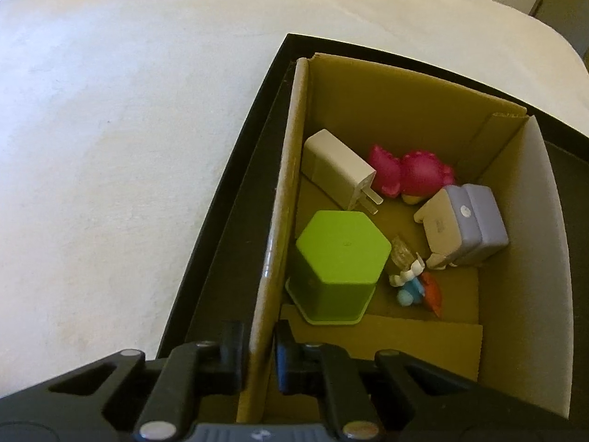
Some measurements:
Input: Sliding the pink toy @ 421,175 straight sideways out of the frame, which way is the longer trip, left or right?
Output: left
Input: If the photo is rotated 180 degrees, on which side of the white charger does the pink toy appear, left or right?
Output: left
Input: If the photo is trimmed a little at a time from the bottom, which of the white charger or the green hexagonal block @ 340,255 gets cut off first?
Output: the green hexagonal block
